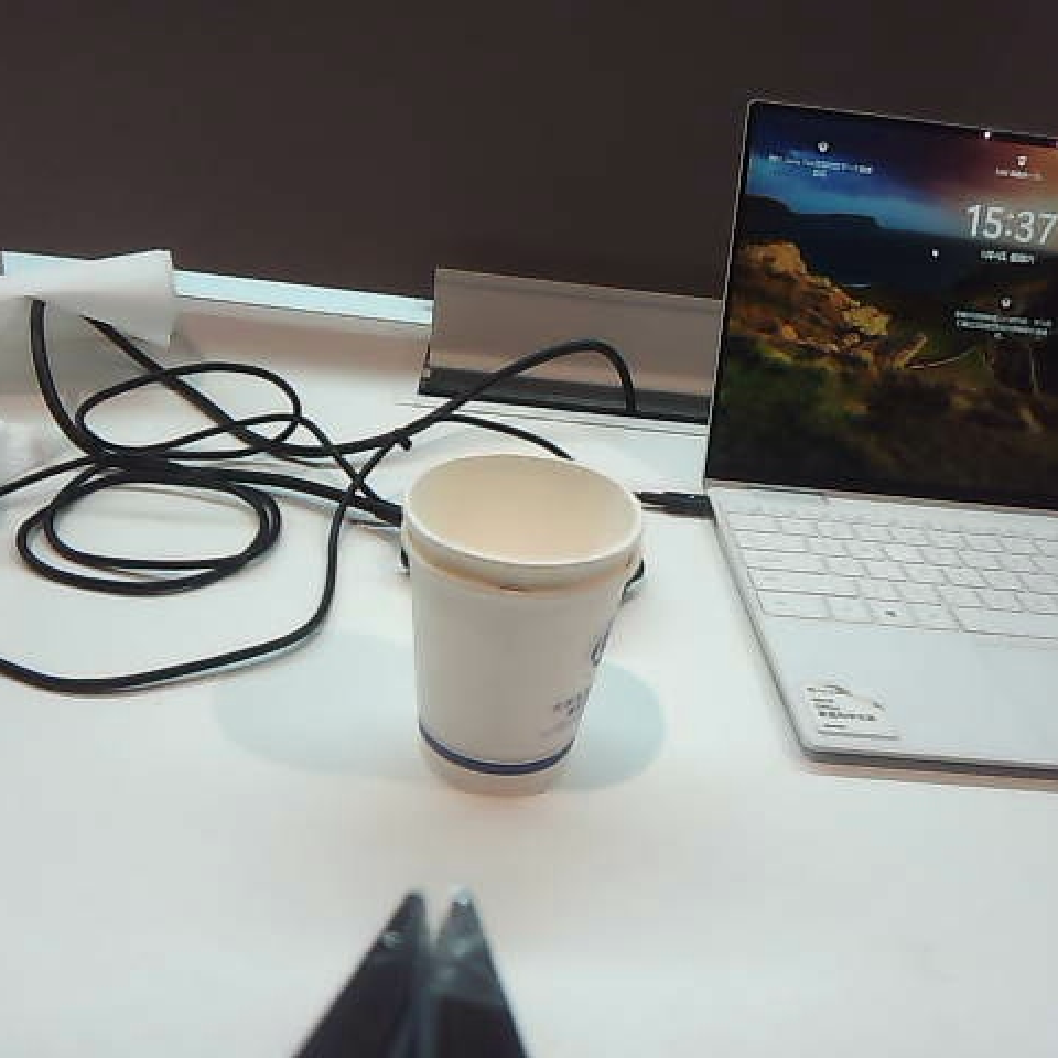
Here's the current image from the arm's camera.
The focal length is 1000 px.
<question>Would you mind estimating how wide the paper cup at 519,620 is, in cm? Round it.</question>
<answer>6 cm.</answer>
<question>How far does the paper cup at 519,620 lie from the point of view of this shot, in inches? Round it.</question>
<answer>11 in.</answer>
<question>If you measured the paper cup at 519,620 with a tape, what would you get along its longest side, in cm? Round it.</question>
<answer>11 cm.</answer>
